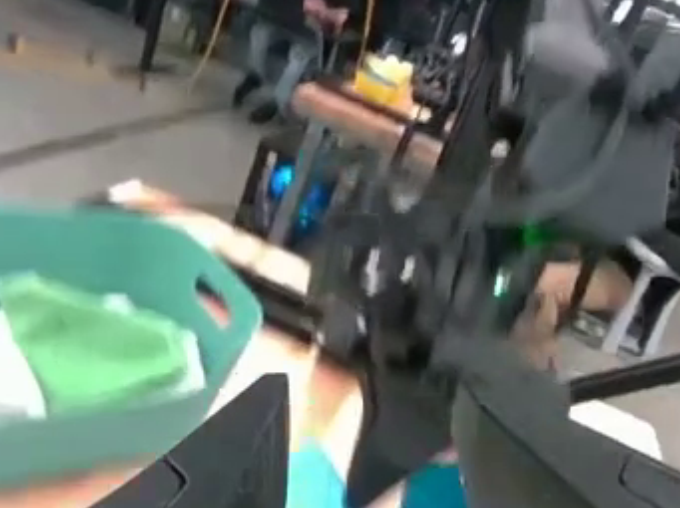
**The green cloth at pixel (104, 353) right of the gripper? Return a boolean.**
false

**What depth does the camera see the green cloth at pixel (104, 353) at in cm? Just the number.**
46.0

